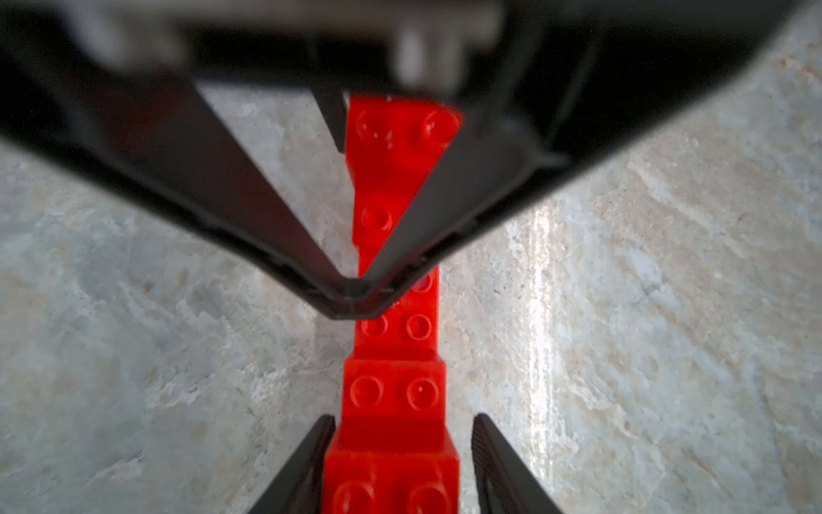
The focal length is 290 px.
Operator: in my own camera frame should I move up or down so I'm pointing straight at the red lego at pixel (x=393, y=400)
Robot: Up.
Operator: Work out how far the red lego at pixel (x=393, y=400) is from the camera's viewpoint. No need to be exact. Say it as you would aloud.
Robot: Eight centimetres.
